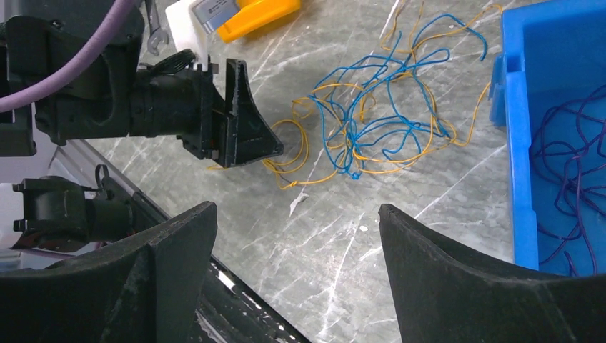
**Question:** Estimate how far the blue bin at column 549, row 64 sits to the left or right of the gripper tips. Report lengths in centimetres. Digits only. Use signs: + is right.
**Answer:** 18.1

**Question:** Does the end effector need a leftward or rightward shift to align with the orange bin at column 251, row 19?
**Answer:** left

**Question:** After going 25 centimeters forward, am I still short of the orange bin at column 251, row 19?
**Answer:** yep

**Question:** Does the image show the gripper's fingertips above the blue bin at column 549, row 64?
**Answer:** nope

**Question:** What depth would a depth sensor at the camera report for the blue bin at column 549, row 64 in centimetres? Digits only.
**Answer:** 22.3

